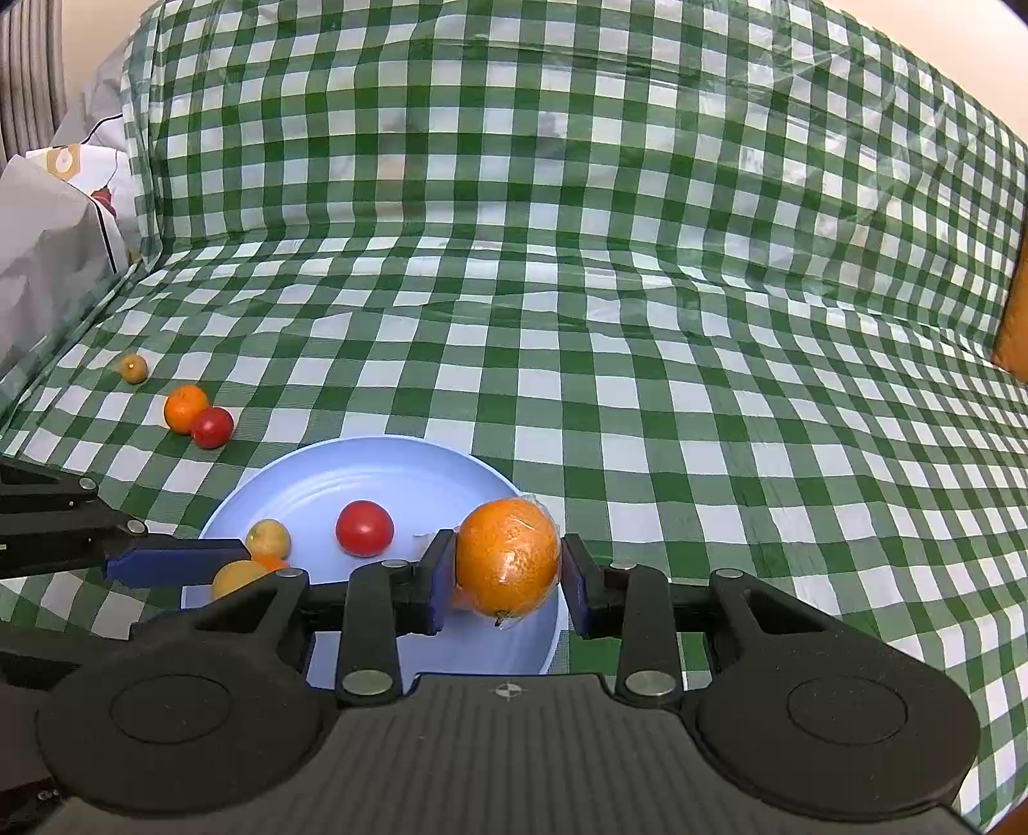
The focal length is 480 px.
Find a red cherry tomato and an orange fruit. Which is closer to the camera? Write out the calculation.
Red cherry tomato: pixel (365, 528), depth ~ 24.1 cm
Orange fruit: pixel (505, 566), depth ~ 13.0 cm
Compare the depths: 13.0 < 24.1
Closer to the camera: orange fruit
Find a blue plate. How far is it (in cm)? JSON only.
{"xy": [426, 485], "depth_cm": 28.4}
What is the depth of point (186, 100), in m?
0.401
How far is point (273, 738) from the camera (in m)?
0.041
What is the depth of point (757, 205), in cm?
48.2
